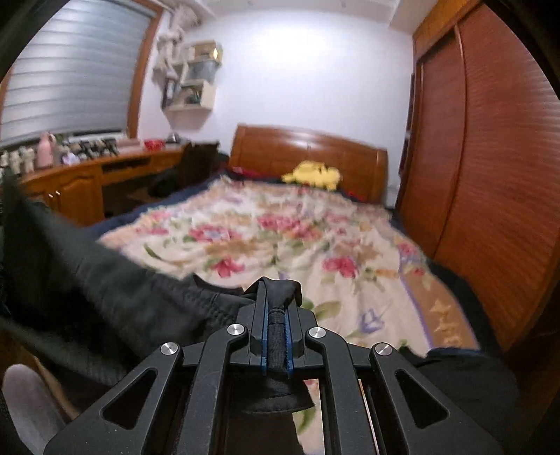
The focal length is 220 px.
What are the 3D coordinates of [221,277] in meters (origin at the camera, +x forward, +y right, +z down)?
(0.590, -0.145, 0.126)

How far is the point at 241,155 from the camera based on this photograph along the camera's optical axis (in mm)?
1973

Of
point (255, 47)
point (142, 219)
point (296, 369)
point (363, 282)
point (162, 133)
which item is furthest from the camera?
point (162, 133)

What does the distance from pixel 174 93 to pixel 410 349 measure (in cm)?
263.4

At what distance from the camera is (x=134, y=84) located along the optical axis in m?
1.378

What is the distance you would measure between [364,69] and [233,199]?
177.7 cm

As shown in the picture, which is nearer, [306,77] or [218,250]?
[218,250]

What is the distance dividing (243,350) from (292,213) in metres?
1.175

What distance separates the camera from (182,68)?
1.691 metres

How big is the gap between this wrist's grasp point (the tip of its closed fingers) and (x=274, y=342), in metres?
0.049

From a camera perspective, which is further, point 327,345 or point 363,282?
point 363,282

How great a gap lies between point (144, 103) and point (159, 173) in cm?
96.6

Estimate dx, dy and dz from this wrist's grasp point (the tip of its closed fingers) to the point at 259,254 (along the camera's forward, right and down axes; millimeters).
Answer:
(587, -45, 38)

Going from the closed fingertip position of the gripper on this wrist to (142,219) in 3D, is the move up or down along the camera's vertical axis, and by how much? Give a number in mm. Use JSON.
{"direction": "up", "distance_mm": 95}

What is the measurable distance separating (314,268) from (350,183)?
53.26 inches

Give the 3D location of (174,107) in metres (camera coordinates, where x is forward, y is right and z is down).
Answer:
(1.834, -1.046, -1.327)

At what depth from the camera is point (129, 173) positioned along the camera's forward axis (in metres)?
1.335

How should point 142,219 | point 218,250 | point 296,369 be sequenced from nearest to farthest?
point 296,369 → point 218,250 → point 142,219

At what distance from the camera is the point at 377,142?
68.26 inches

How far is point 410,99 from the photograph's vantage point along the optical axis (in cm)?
146.5

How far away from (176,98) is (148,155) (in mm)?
861

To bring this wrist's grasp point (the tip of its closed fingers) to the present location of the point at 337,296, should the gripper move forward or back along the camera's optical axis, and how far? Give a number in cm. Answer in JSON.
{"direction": "forward", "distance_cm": 42.5}

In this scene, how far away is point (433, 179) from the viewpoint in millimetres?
985

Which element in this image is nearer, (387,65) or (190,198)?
(190,198)

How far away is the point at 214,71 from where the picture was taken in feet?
5.701

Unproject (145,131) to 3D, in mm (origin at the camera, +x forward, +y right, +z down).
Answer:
(1762, -1312, -1041)

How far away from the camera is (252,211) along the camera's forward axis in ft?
3.851
